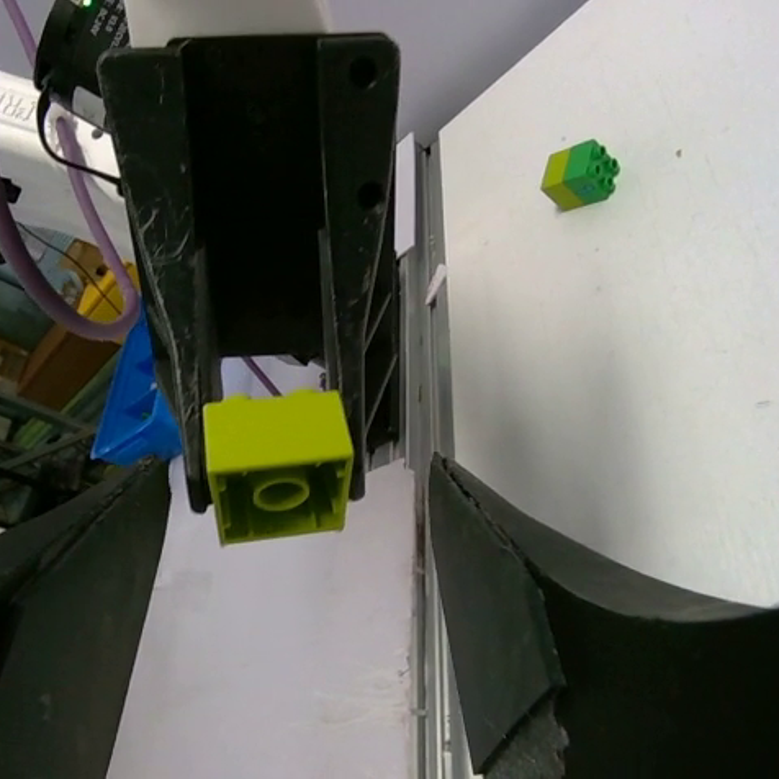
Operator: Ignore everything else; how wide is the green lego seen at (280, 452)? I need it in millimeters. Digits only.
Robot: 31
